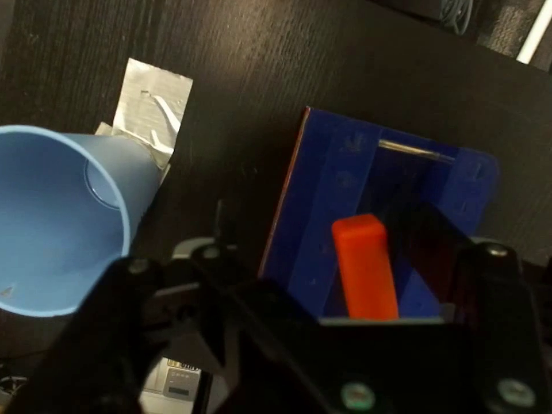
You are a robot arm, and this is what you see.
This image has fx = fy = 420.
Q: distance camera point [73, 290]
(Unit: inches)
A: 8.3 inches.
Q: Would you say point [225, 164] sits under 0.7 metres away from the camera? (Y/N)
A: Y.
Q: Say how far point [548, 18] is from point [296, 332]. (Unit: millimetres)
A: 1392 millimetres.
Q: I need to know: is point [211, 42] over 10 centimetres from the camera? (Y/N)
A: Y.
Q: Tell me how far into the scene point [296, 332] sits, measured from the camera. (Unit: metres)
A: 0.085 metres.
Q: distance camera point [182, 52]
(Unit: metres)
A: 0.291 metres.
